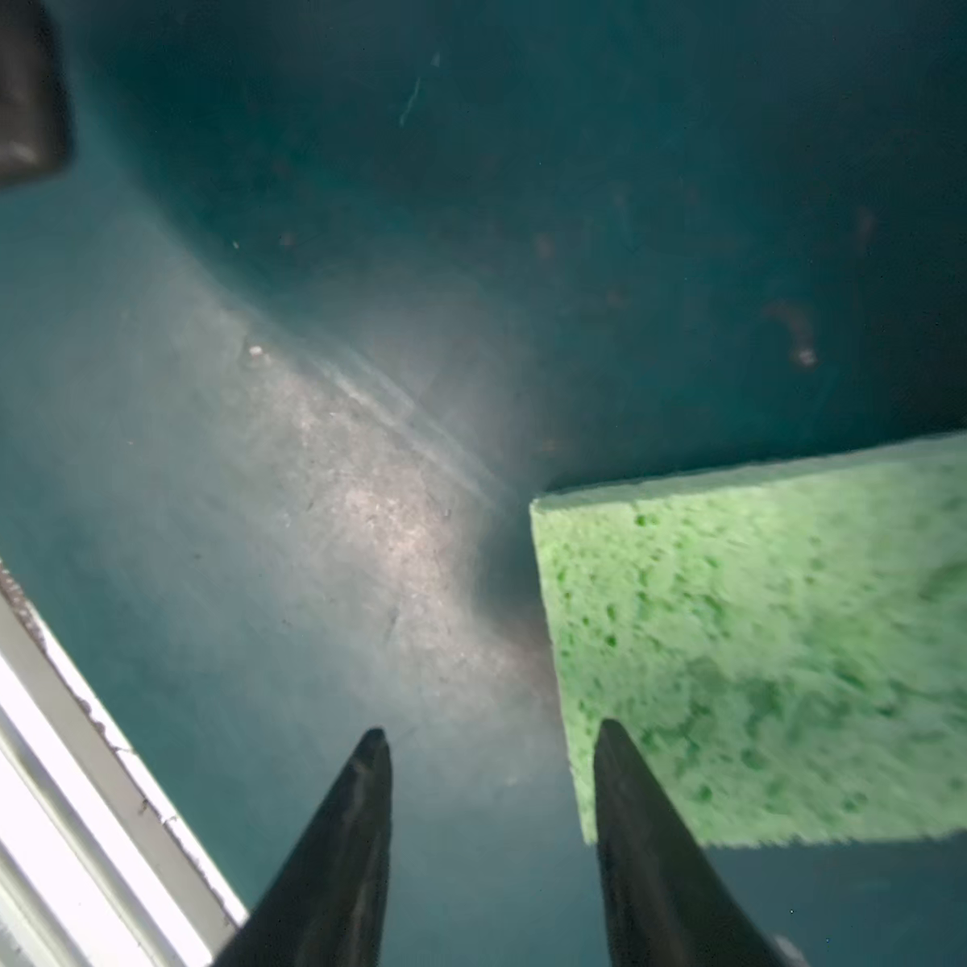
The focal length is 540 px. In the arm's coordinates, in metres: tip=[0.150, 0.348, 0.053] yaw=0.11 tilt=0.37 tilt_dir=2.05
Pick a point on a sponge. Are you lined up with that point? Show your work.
Sponge: at (877, 637)
Going straight down, the gripper lands at: (499, 636)
Offset right in the picture ≈ 0.073 m
Offset up in the picture ≈ 0.015 m
Picture right, in the arm's axes = (cos(yaw), sin(yaw)) = (cos(0.11), sin(0.11)) = (0.994, 0.110)
Picture up, in the arm's axes = (-sin(yaw), cos(yaw)) = (-0.110, 0.994)
Move = offset right * picture right + offset up * picture up = 0.073 * (0.994, 0.110) + 0.015 * (-0.110, 0.994) = (0.071, 0.023) m
Target = tip + move = (0.150, 0.348) + (0.071, 0.023) = (0.221, 0.371) m
Distance to move = sqrt(0.071^2 + 0.023^2) = 0.075 m
Lined up (within 0.02 m)? 0.075 >= 0.02, so no
